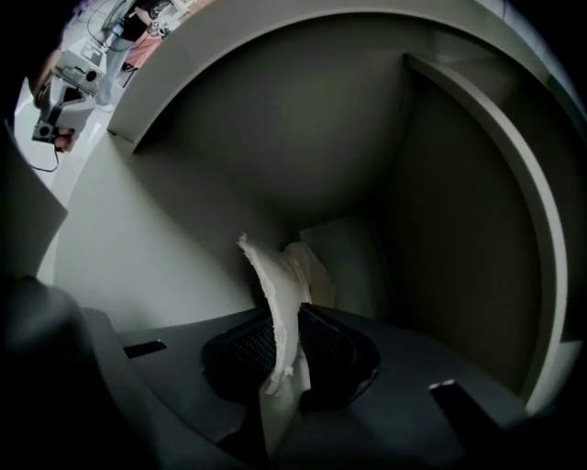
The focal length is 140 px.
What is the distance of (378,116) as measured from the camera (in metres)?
0.095

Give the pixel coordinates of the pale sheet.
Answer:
(278,289)

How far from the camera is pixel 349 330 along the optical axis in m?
0.061

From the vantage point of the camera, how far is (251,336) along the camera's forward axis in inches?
2.57

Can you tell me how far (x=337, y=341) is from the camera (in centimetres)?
6.3

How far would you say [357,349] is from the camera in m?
0.050

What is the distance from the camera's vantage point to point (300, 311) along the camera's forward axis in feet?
0.327

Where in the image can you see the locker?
(229, 166)

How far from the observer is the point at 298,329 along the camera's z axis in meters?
0.098
